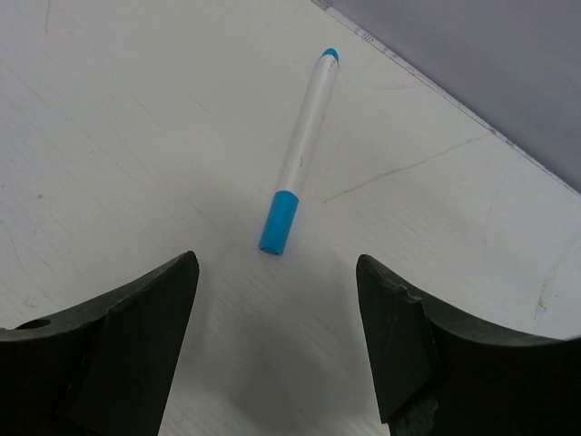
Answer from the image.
Quick one: depth of the point at (157,32)? [metres] Digits only.
0.213
Less than 0.38 m between the lens and the blue cap at (279,222)?
Yes
How far away does the point at (241,372) sit from the point where this was shot? [metres] Digits only.
0.162
Check: the point at (343,34) nearer than 0.49 m to camera?
Yes
